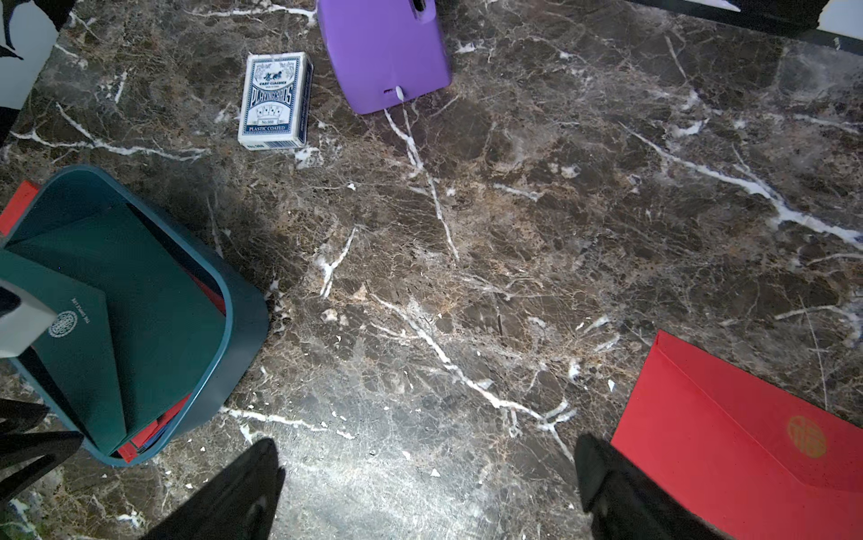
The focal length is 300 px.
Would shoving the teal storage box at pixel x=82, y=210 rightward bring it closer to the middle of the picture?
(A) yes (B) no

A

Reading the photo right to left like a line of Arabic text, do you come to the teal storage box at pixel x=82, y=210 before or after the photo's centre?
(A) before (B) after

B

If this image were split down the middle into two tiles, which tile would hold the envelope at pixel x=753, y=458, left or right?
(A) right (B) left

A

